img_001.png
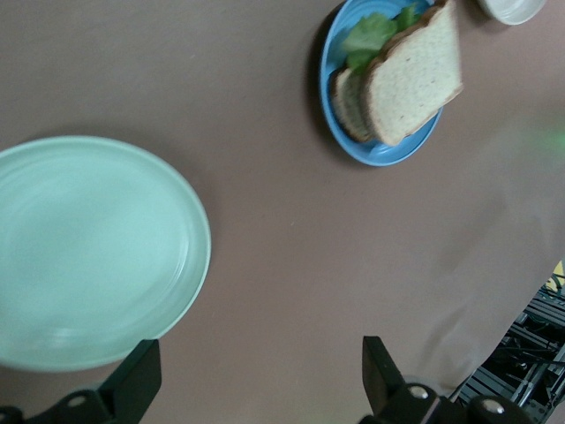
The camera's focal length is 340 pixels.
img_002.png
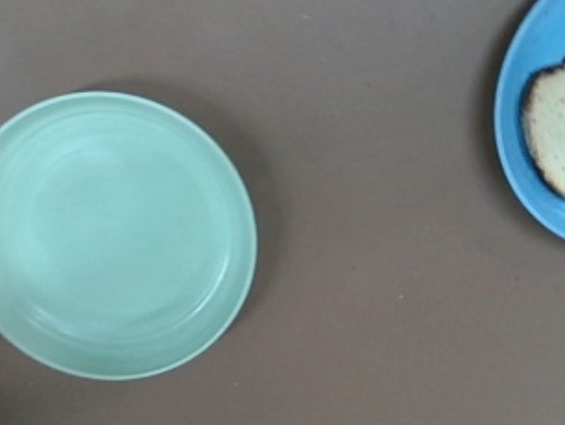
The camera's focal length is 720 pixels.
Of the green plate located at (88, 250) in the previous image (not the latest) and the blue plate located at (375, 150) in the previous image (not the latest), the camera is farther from the blue plate.
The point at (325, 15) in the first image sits 0.357 m from the camera.
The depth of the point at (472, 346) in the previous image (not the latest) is 0.721 m.
